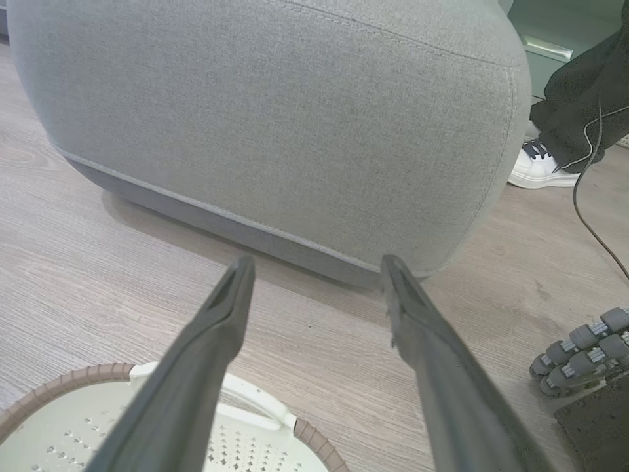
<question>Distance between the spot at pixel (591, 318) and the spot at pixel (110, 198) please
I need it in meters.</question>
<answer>0.828m</answer>
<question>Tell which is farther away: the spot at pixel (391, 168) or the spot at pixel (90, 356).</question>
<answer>the spot at pixel (90, 356)</answer>
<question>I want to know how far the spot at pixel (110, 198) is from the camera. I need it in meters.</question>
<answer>0.539m</answer>
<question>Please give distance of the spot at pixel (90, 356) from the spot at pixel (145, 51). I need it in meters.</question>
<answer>0.326m</answer>
